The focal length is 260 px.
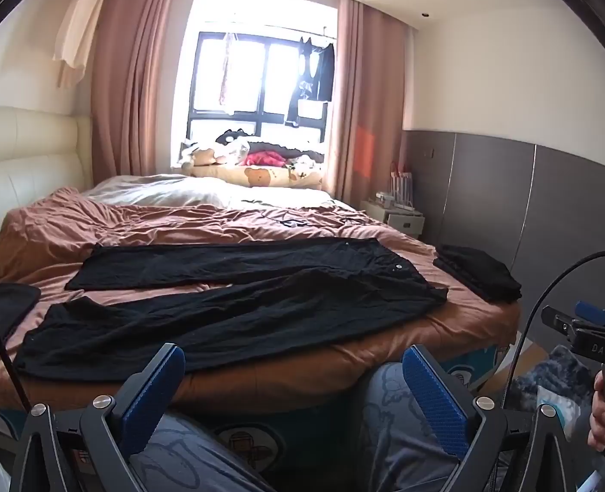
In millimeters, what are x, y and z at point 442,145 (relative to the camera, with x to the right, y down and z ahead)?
(1095, -800, 1770)

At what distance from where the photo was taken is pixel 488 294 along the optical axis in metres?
0.623

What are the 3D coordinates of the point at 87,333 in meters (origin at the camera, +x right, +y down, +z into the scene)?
(-0.391, 0.151, 0.346)

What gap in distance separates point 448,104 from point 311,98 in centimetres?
118.9

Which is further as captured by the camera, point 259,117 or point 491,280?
point 259,117

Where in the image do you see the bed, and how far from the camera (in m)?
(375, 334), 0.468 m

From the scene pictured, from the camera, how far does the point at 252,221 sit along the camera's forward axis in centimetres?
108.0

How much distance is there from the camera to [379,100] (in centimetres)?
191.5

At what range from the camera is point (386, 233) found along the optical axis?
1.021 metres

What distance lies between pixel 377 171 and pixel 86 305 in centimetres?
217.0

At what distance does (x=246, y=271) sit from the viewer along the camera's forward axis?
666 millimetres

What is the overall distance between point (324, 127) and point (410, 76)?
114.5 centimetres

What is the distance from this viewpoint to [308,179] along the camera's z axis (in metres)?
2.046

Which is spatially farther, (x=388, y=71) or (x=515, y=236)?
(x=388, y=71)

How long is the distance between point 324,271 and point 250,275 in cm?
18.4

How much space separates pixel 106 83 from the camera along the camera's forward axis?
1183mm

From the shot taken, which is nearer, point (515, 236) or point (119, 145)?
point (515, 236)

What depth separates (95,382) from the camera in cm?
25.4
